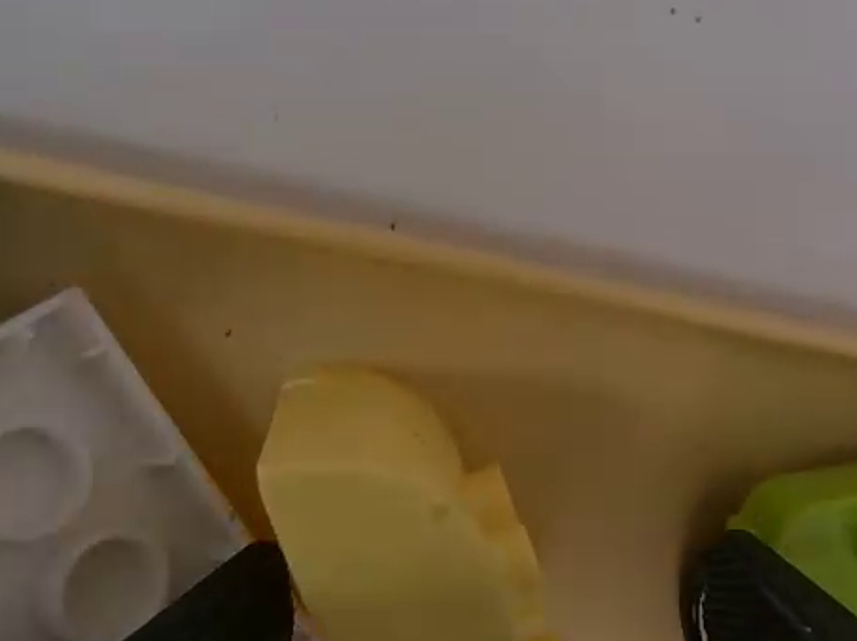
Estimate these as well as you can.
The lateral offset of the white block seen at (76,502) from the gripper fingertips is 51 mm left.
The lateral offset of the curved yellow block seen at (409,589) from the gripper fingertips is 10 mm left.
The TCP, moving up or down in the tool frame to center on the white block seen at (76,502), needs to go 13 mm up.
